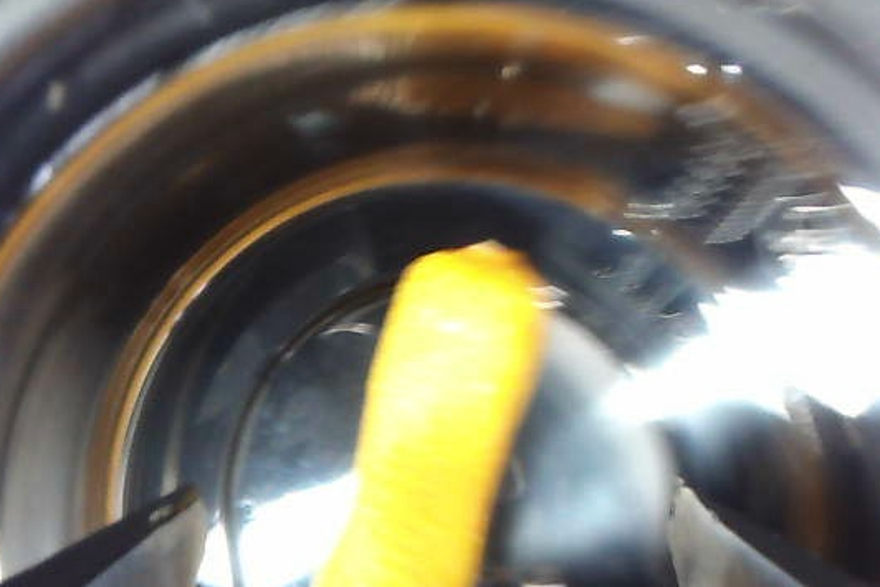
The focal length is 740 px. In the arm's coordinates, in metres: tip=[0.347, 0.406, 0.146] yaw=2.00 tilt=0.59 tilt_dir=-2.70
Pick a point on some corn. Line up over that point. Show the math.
Corn: pixel (422, 513)
Where the gripper would land: (437, 507)
Offset right in the image: about -0.004 m
Offset up in the image: about -0.001 m
Image right, in the arm's axes = (cos(yaw), sin(yaw)) = (cos(2.00), sin(2.00)) = (-0.416, 0.909)
Image up, in the arm's axes = (-sin(yaw), cos(yaw)) = (-0.909, -0.416)
Move = offset right * image right + offset up * image up = -0.004 * (-0.416, 0.909) + (-0.001) * (-0.909, -0.416) = (0.003, -0.003) m
Target = tip + move = (0.347, 0.406) + (0.003, -0.003) = (0.350, 0.403) m
Distance to move = sqrt(0.003^2 + (-0.003)^2) = 0.004 m
Already lined up (within 0.02 m)? 0.004 < 0.02, so yes
